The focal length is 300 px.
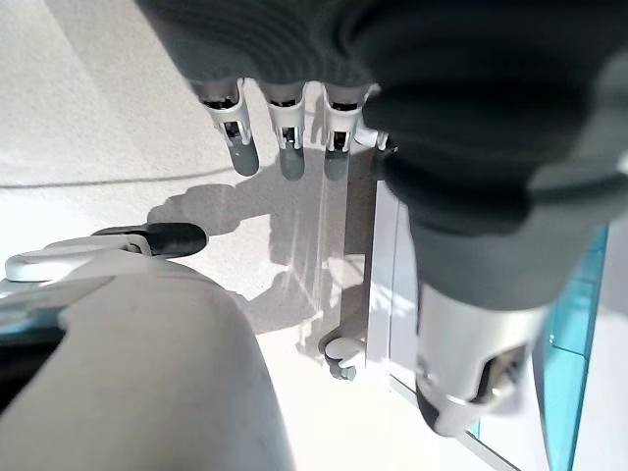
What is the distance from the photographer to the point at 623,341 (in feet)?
1.028

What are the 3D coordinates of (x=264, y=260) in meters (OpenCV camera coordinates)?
(-0.116, 0.003, 0.750)

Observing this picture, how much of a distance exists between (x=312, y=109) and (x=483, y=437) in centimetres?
73.7

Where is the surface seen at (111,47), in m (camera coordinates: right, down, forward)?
(-0.373, -0.395, 0.568)

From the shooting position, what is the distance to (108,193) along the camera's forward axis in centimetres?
58.9

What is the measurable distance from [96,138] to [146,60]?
182mm

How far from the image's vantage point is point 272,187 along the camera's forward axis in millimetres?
729

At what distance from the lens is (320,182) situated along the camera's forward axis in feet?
2.536

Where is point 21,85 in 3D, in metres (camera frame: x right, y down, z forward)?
(-0.493, -0.294, 0.514)

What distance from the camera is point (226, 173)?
26.85 inches

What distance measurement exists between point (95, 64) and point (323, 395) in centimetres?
92.5

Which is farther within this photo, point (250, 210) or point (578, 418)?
point (250, 210)

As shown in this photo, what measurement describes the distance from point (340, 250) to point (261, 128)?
0.361 metres

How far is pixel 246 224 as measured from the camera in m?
0.719

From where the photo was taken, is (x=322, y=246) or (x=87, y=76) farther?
(x=322, y=246)

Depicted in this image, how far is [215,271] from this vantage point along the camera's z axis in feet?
2.327

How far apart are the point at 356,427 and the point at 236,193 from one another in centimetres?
78.0

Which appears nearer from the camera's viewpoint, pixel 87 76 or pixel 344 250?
pixel 87 76

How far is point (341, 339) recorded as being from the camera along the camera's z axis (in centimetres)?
85.9

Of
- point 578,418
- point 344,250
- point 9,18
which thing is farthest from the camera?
point 344,250

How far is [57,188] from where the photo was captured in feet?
1.819

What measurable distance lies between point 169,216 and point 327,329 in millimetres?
494

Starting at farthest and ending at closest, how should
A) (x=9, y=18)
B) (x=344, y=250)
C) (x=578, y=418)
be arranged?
(x=344, y=250), (x=9, y=18), (x=578, y=418)
